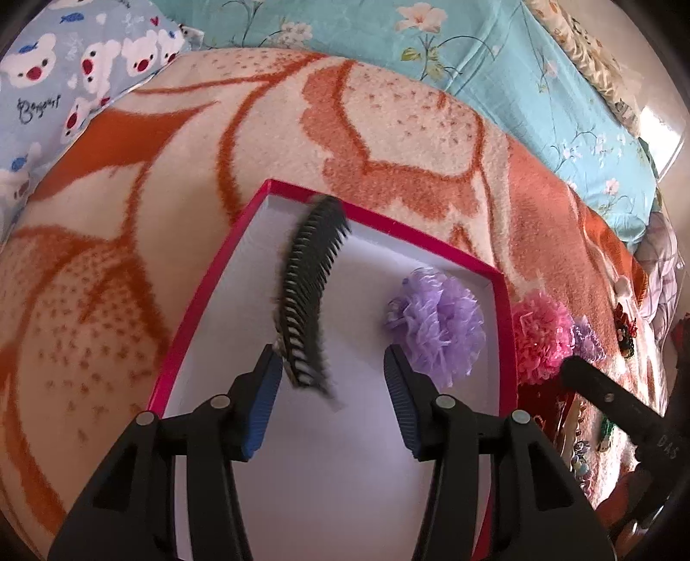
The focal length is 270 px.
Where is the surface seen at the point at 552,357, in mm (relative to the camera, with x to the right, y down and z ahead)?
(203, 69, 175)

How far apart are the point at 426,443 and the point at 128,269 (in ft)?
0.630

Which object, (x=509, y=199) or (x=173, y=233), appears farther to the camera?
(x=509, y=199)

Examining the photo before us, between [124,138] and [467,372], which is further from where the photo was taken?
[124,138]

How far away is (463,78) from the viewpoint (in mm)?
269

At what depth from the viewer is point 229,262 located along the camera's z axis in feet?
0.509

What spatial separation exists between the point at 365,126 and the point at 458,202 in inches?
5.38

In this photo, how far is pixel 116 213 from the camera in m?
0.157

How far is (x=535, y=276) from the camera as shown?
265 mm

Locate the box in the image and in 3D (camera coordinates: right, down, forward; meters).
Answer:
[207,294], at (-0.067, 0.006, 0.132)

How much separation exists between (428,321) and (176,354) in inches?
5.45

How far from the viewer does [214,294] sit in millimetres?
145

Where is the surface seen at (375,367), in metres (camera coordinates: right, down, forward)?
(0.027, 0.052, 0.155)

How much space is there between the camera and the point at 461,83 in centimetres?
27.7

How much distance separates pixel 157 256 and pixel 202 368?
8.6 cm

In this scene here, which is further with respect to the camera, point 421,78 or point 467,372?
point 421,78

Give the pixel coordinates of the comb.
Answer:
(311, 294)

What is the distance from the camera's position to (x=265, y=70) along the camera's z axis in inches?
9.82

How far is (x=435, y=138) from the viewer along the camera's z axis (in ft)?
0.947
